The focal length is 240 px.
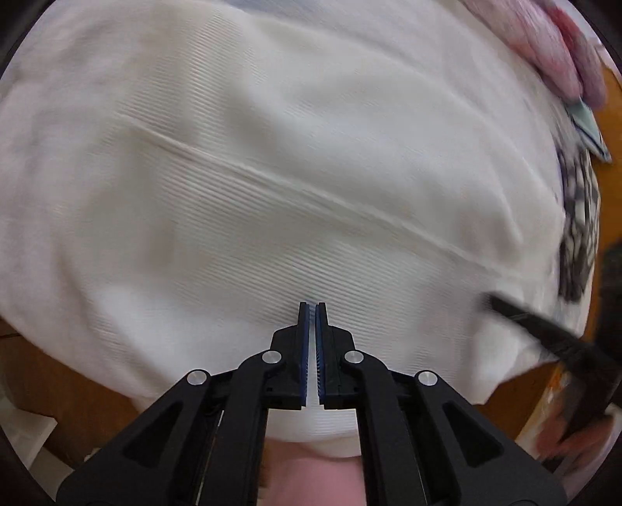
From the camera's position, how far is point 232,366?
0.397ft

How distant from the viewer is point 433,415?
0.048 metres

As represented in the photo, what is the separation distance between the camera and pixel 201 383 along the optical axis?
0.061 m

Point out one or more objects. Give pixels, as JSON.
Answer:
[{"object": "pink cloth", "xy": [556, 51]}, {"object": "white ribbed garment", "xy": [272, 187]}, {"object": "black-and-white patterned cloth", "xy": [579, 234]}]
